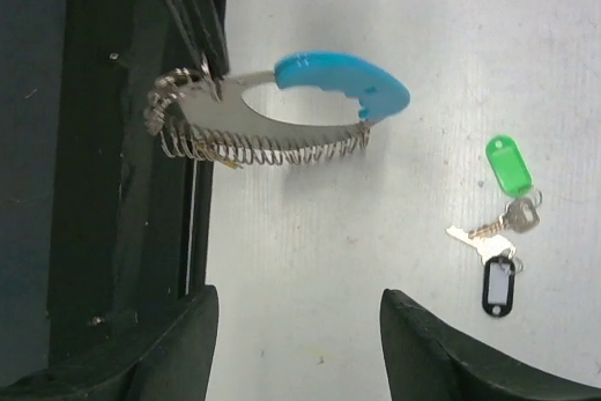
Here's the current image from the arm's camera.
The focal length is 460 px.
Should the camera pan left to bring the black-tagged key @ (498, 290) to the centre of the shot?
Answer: no
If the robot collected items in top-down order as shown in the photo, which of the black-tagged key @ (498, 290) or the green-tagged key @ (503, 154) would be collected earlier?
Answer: the green-tagged key
